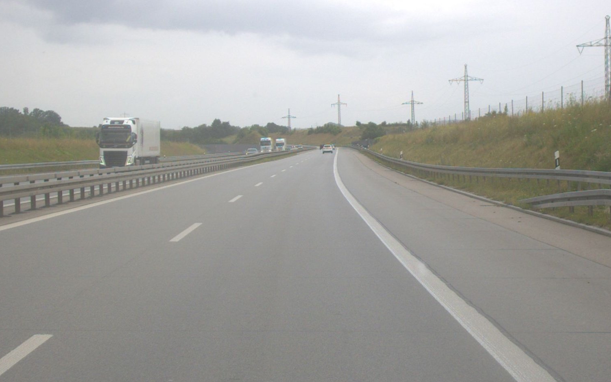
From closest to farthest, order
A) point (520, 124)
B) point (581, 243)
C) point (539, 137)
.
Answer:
point (581, 243) < point (539, 137) < point (520, 124)

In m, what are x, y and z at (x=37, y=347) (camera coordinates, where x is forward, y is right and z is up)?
(10.65, -2.04, -1.19)

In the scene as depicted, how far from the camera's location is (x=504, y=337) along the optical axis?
1148 centimetres

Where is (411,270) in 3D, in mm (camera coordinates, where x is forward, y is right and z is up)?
(17831, 1349, -1007)

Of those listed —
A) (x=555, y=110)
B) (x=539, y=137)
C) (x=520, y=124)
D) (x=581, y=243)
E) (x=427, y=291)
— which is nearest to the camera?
(x=427, y=291)

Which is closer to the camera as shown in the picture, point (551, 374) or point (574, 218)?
point (551, 374)

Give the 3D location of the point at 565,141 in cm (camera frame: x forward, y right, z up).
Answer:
(4906, 917, 174)

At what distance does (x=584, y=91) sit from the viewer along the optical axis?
5177 cm

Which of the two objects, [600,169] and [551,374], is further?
[600,169]

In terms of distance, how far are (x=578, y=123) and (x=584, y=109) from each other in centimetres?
472

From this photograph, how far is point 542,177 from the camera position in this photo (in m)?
45.5

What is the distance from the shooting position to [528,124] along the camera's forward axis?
62.3 m

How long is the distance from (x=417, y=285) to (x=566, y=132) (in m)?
36.4

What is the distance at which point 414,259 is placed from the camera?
19.5 m

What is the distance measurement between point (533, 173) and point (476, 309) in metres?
33.0

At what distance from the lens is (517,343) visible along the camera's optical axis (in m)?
11.1

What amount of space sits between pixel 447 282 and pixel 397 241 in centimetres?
688

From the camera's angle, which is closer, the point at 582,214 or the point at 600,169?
the point at 582,214

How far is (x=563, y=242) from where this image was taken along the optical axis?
2338 cm

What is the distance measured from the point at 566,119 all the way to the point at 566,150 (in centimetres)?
732

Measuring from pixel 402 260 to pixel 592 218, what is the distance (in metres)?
10.1

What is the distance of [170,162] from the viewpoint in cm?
6579

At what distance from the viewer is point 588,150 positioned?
44.9 m
